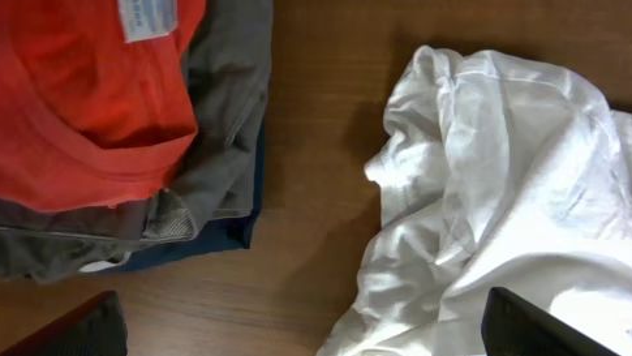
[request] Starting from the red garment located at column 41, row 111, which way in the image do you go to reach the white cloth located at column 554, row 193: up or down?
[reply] down
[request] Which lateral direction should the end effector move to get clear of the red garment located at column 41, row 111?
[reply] right
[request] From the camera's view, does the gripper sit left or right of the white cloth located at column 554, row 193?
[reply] left
